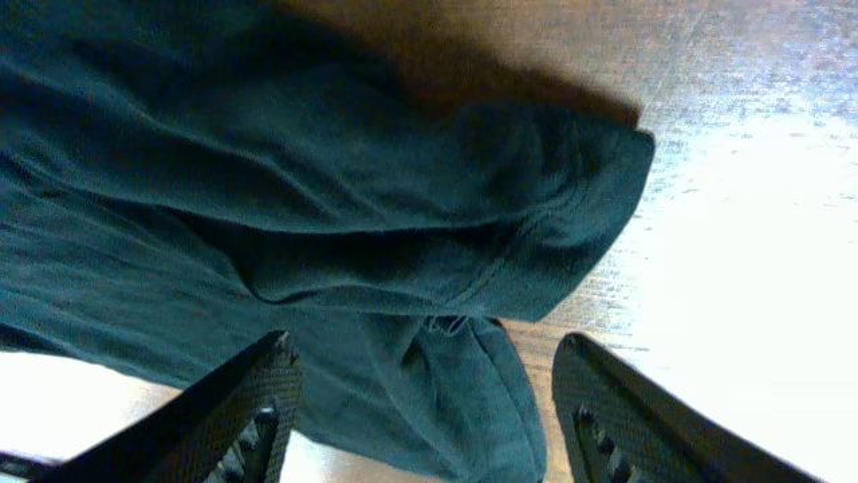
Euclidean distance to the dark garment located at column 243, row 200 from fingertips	8.1 cm
